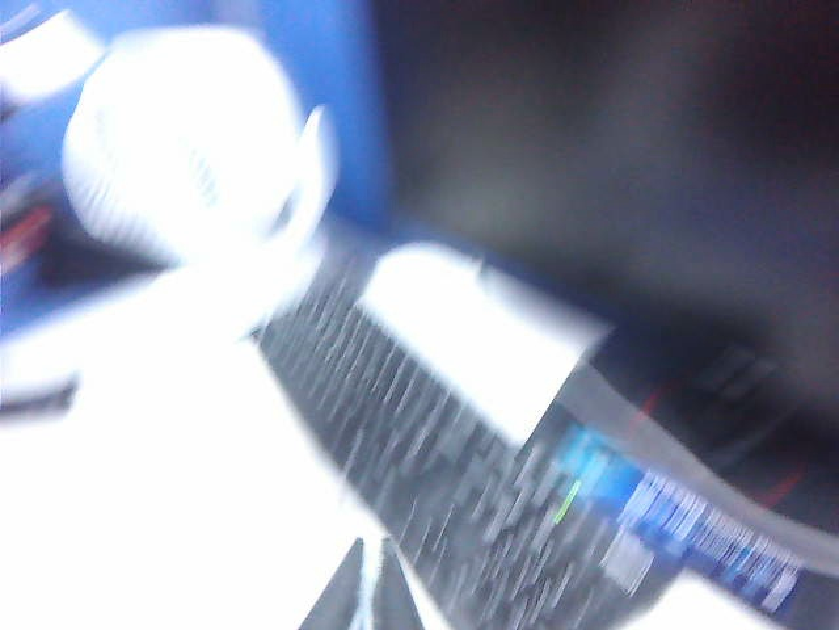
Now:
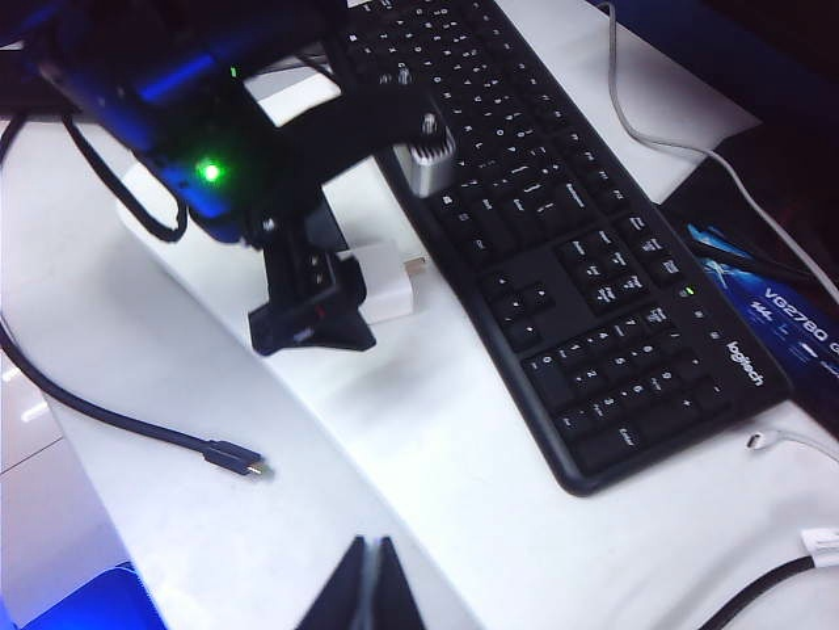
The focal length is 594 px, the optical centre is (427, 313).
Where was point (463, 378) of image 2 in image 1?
out of view
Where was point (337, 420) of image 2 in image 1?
out of view
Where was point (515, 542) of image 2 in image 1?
out of view
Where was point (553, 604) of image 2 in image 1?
out of view
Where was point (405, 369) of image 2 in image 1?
out of view
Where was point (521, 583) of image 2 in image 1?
out of view
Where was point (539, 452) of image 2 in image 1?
out of view
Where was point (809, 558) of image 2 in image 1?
out of view
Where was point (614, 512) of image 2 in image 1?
out of view
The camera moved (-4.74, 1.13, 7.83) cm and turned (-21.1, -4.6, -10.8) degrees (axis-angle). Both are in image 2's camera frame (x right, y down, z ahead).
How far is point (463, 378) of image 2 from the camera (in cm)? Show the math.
In image 1: out of view, so can't triangulate
Depth by eye ≈ 38.0 cm
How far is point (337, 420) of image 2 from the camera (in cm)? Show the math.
In image 1: out of view, so can't triangulate
Depth by eye ≈ 36.6 cm
